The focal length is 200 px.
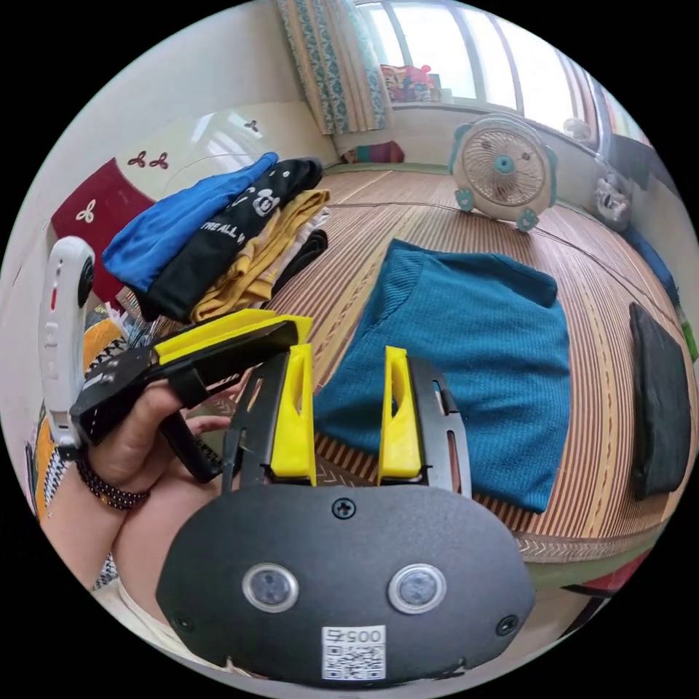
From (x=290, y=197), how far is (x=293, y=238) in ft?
0.262

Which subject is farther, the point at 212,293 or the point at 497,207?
the point at 497,207

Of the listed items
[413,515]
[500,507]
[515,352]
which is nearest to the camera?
[413,515]

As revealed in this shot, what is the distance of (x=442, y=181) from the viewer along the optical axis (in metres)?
0.674

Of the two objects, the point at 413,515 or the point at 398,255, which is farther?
the point at 398,255

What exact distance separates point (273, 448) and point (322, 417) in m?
0.151

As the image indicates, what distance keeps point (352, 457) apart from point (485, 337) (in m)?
0.205

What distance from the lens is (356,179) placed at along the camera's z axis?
85.9cm

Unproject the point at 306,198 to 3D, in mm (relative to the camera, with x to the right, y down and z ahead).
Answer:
(-80, -265, 286)

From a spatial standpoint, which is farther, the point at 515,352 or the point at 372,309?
the point at 372,309

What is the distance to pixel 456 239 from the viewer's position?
371 millimetres

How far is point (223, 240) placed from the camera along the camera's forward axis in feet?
0.658

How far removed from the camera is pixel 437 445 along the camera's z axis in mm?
67

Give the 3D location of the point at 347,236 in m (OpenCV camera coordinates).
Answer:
(-0.012, -0.279, 0.441)

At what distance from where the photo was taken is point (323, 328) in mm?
299

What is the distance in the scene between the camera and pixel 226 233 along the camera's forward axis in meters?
0.201

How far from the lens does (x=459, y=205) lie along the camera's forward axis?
436 mm

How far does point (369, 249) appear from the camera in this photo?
387 millimetres

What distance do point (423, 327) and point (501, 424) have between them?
0.135 metres

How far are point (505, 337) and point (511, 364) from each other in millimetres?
37

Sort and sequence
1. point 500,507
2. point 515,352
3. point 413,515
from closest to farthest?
1. point 413,515
2. point 500,507
3. point 515,352

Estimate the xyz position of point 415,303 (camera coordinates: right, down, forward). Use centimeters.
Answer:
(7.8, -6.1, 24.1)

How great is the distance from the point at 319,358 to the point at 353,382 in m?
0.077
